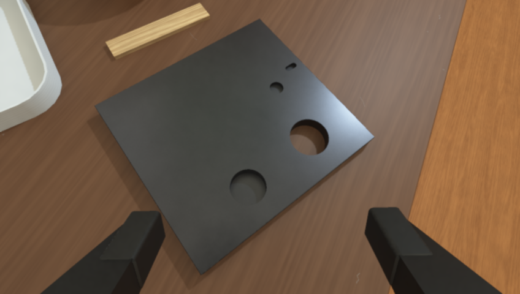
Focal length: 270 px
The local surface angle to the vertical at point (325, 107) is 90°.
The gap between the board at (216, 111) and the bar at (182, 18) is 38 millimetres.
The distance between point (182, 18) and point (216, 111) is 116 millimetres.
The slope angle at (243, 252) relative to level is 0°.
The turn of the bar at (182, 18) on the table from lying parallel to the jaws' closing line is 33°.
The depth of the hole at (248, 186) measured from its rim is 10 millimetres.
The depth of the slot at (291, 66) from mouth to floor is 4 millimetres.
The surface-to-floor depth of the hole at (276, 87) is 4 millimetres.
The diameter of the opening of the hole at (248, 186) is 28 millimetres.
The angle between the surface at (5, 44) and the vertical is 90°.
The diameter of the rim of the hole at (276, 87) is 12 millimetres.
